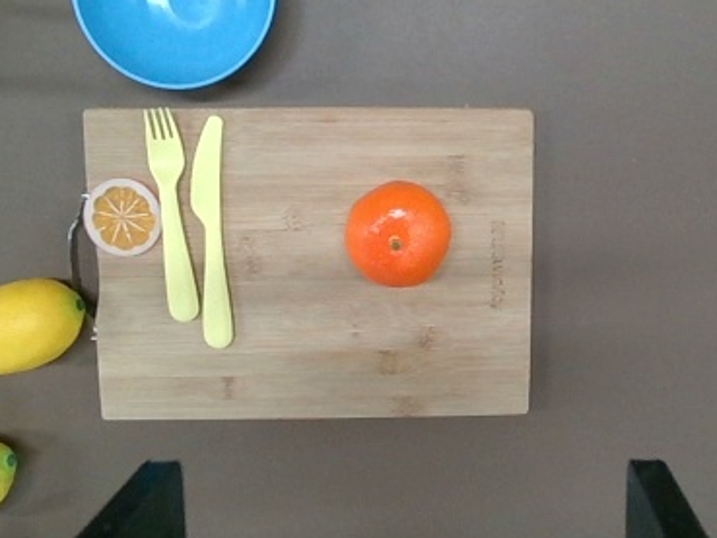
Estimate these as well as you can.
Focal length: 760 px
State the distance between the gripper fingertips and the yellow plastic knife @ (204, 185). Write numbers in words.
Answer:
forty-three centimetres
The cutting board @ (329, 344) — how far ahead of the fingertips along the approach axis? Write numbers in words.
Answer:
forty-one centimetres
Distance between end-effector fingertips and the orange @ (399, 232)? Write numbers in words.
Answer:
thirty-five centimetres
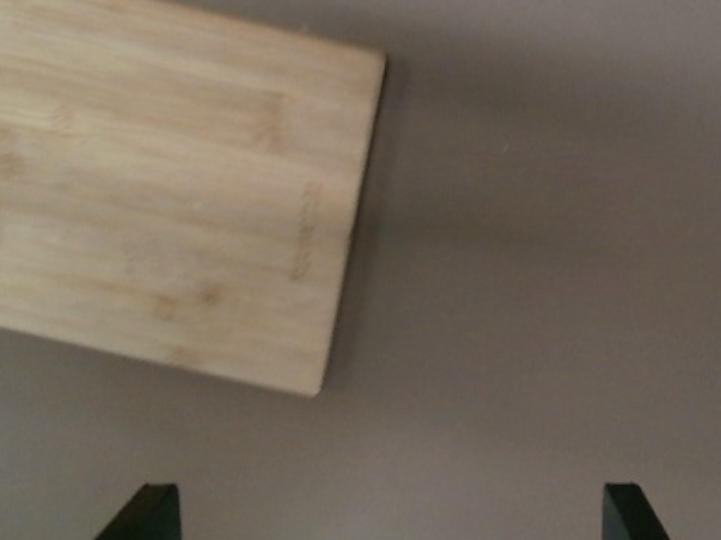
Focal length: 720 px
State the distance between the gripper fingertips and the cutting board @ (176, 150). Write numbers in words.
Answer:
thirty-two centimetres
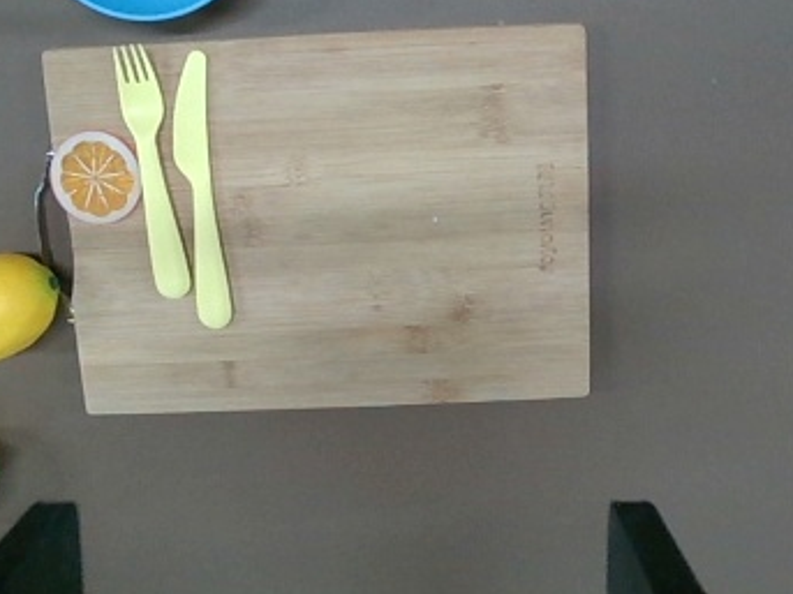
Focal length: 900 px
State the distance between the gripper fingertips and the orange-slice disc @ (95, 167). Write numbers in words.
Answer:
forty-three centimetres
